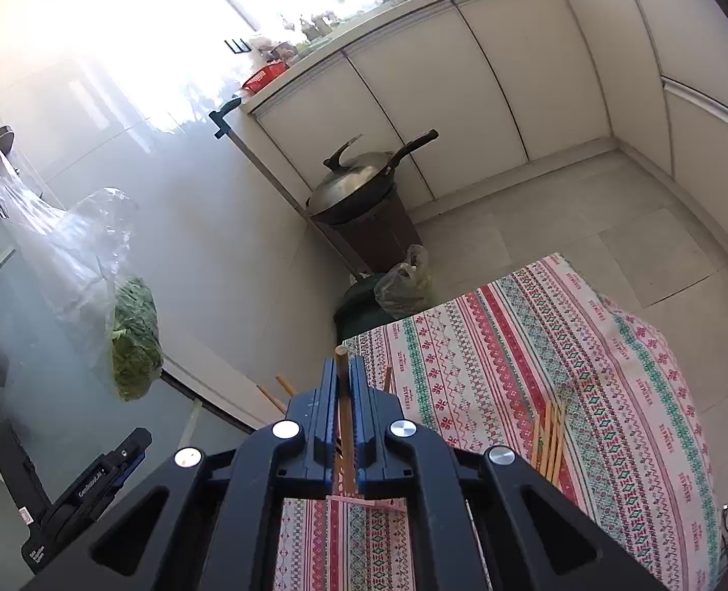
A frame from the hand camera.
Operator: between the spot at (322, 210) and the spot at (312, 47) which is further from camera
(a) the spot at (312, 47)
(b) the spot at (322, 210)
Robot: (a)
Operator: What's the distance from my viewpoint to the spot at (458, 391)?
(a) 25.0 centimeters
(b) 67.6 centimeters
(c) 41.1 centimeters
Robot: (c)
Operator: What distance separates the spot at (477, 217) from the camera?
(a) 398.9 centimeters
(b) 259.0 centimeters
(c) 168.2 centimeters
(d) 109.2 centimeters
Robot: (d)
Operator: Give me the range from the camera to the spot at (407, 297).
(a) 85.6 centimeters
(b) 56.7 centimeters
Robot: (a)
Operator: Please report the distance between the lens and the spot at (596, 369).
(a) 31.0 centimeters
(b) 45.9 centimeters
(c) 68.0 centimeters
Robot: (a)
